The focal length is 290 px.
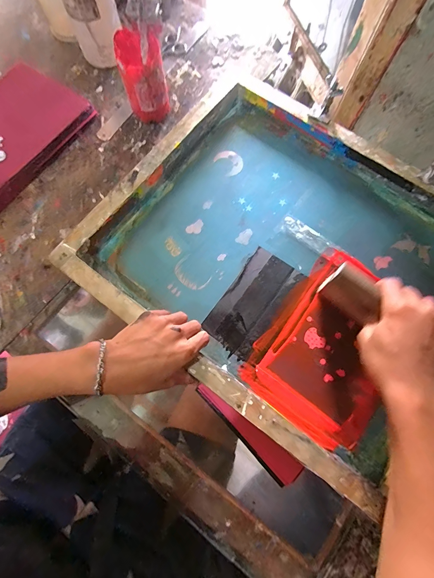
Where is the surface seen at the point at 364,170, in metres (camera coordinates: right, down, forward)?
(0.245, -0.197, 0.486)

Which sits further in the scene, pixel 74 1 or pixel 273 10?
pixel 273 10

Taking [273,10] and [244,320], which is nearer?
[244,320]

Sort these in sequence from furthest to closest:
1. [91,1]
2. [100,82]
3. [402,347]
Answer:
[100,82] → [91,1] → [402,347]

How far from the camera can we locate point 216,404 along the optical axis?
39.8cm

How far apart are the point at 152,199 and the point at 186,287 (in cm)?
16.1

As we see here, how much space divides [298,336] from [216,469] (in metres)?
0.217

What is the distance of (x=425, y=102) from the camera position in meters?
0.493

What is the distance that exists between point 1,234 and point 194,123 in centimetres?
35.5

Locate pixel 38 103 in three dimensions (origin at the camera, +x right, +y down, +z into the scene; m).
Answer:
(-0.294, -0.306, 0.480)

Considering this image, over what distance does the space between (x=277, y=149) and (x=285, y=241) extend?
17.7cm

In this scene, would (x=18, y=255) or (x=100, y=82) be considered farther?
(x=100, y=82)

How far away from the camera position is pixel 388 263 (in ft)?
1.463

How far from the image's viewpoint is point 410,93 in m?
0.494

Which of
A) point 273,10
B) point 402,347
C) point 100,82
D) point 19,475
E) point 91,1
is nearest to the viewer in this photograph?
point 402,347

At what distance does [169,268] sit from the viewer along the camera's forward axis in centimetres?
44.3

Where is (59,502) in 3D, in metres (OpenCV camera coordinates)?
(-0.210, 0.286, 0.389)

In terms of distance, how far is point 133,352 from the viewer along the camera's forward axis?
0.300 meters

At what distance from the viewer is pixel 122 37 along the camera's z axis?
421mm

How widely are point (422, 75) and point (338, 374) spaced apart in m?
0.490

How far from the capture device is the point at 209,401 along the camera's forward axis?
398 millimetres

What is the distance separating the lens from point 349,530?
35.7 centimetres

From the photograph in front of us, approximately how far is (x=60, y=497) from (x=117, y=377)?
0.243 m
